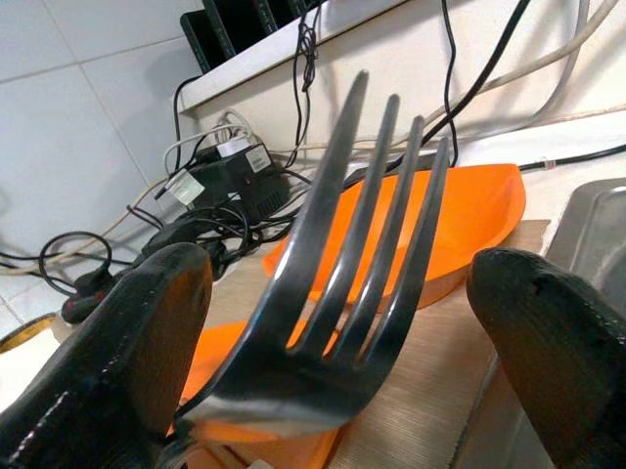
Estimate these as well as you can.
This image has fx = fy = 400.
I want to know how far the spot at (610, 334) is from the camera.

~6cm

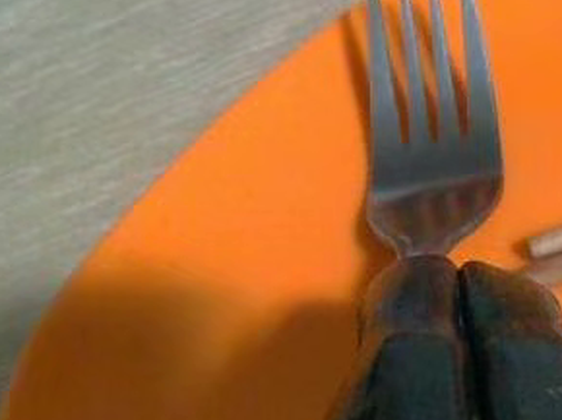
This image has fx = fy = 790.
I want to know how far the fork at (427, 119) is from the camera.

~15cm

